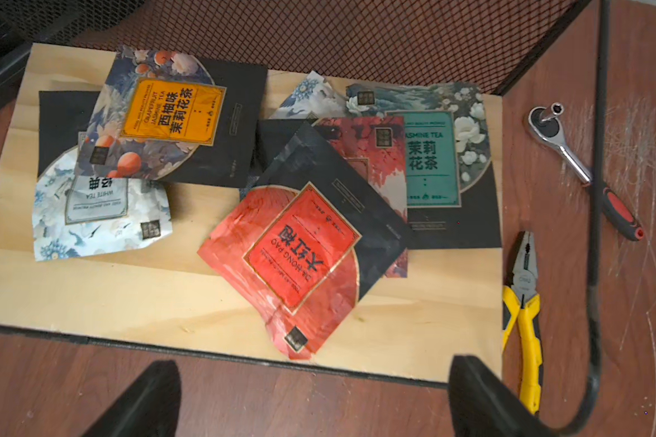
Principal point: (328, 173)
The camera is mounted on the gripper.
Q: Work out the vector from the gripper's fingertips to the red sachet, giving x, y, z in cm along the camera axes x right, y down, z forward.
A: (-1.6, -0.7, 10.5)
